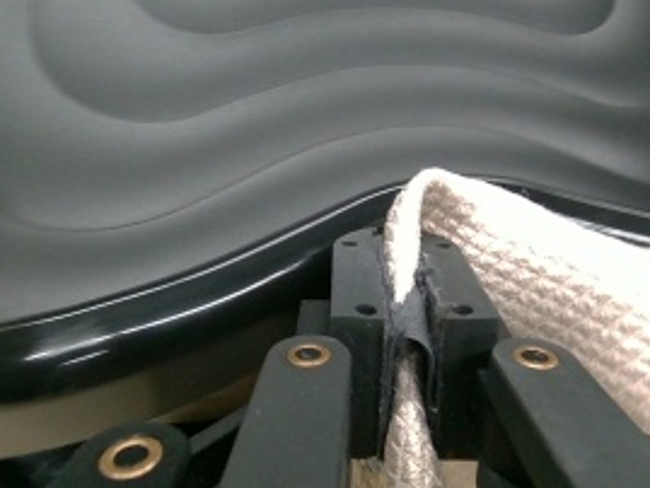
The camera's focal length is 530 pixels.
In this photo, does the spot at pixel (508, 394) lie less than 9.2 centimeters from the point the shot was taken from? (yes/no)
Yes

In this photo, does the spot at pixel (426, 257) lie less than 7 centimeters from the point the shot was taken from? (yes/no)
No

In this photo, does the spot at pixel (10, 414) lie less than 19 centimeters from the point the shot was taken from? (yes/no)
Yes

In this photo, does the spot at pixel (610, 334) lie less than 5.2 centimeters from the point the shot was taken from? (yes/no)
No

